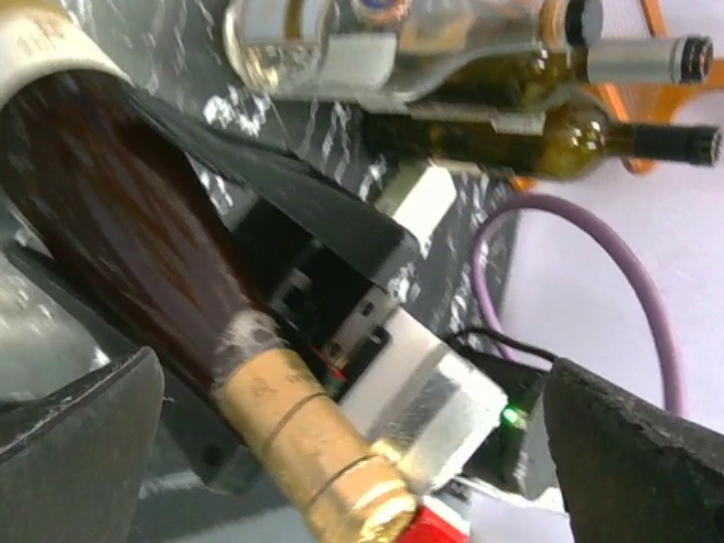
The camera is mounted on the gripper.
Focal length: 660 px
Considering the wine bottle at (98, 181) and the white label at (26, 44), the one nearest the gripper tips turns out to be the wine bottle.
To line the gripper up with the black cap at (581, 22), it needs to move 11.8 cm right.
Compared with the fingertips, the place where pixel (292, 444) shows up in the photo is lower.
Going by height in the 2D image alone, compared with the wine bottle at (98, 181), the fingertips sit lower.
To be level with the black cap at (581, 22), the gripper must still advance 23.6 cm.
